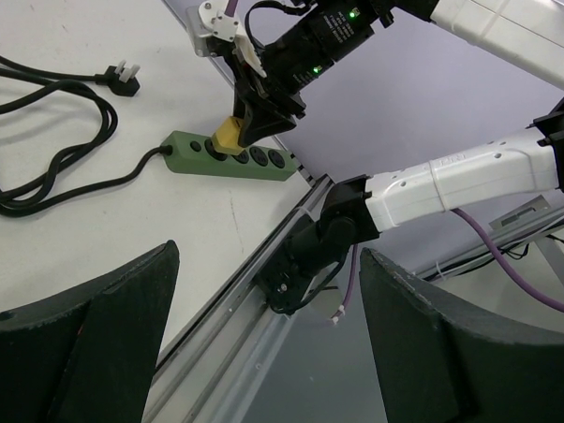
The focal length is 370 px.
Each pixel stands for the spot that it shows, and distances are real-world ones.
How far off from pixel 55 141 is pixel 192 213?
162 millimetres

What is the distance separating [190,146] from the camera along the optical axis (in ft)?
1.535

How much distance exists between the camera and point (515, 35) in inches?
12.41

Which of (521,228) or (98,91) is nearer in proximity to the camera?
(98,91)

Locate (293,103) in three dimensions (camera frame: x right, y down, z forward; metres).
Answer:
(0.013, -0.118, 0.401)

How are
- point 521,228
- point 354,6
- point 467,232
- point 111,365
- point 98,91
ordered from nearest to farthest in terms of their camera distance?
point 111,365
point 354,6
point 98,91
point 521,228
point 467,232

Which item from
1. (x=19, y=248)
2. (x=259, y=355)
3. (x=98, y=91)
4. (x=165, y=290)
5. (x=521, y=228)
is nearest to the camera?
(x=165, y=290)

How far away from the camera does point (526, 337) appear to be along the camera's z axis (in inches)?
2.38

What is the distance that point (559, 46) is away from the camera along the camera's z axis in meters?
0.311

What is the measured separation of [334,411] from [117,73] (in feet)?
1.619

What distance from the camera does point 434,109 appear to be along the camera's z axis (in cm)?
65.7

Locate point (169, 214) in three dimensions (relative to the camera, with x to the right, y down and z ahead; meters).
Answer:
(-0.129, 0.004, 0.420)

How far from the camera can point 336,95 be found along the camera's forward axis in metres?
0.712

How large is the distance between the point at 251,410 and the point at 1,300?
9.38 inches

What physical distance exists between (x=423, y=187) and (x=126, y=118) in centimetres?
36.3

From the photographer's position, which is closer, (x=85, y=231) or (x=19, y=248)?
(x=19, y=248)

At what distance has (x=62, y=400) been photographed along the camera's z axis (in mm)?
73

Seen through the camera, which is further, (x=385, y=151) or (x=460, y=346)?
(x=385, y=151)

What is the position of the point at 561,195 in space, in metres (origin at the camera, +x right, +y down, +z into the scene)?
(0.493, -0.029, 0.638)

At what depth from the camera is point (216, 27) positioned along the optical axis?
0.314m

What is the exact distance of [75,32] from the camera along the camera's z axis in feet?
1.535

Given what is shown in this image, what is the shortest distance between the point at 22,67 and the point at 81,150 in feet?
0.365
